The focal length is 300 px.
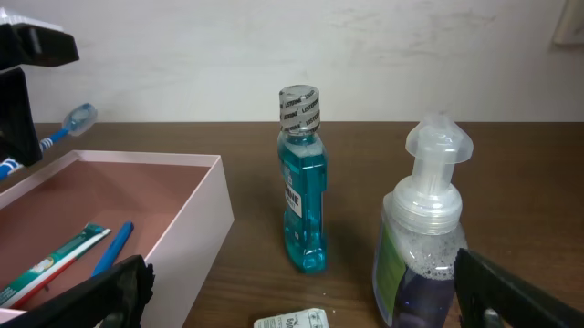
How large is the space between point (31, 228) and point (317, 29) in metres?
0.501

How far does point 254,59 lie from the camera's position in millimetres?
580

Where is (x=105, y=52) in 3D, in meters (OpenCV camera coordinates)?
(-0.385, -0.232, 0.614)

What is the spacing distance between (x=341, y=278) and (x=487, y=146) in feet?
1.245

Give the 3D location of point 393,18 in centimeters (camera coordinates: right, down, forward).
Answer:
(18.0, -24.9, 50.8)

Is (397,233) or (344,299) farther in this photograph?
(344,299)

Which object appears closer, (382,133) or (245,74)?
(382,133)

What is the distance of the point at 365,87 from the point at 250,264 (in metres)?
0.417

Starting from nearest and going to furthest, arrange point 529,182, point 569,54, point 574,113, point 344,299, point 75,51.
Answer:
point 344,299 < point 75,51 < point 529,182 < point 569,54 < point 574,113

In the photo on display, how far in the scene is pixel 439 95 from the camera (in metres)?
0.566

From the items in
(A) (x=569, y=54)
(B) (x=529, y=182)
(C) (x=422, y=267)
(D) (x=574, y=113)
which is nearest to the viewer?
(C) (x=422, y=267)

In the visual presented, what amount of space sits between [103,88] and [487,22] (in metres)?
0.772

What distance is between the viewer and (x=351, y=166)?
0.464 m

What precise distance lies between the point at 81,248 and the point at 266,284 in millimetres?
216

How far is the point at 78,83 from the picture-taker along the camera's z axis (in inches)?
26.08

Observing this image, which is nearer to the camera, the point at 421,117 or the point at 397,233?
the point at 397,233

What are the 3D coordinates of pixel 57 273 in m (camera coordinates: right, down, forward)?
(-0.240, 0.115, 0.303)

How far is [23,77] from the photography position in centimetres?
24.6

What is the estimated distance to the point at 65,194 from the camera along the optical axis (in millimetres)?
344

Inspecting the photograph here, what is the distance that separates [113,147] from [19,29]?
1.201 ft

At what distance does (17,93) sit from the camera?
246 millimetres

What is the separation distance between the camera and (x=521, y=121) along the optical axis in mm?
571

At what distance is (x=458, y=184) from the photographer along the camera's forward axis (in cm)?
40.7
